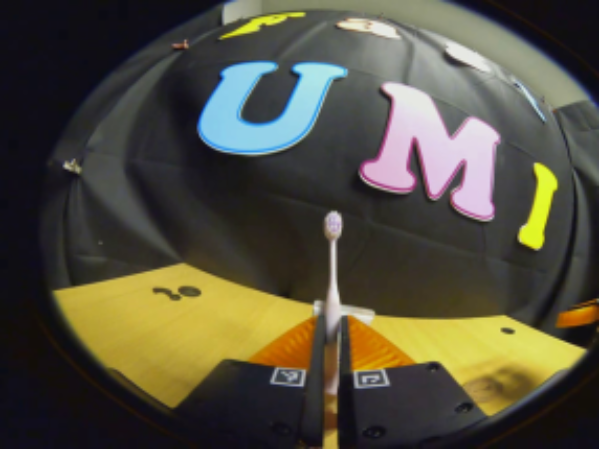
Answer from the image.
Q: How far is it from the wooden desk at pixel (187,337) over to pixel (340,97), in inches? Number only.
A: 21.3
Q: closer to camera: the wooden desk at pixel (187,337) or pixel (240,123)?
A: wooden desk at pixel (187,337)
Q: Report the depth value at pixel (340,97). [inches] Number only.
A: 12.9
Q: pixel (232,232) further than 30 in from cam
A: Nope
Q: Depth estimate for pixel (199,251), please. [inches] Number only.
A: 18.0
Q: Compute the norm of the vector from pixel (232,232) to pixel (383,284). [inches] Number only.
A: 13.9
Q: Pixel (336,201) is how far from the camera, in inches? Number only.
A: 14.5
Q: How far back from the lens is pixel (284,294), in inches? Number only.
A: 17.4
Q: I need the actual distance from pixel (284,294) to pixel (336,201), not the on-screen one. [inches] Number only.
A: 10.5
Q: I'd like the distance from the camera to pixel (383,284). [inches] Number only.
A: 15.1
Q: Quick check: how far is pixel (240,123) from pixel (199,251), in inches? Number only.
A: 13.7
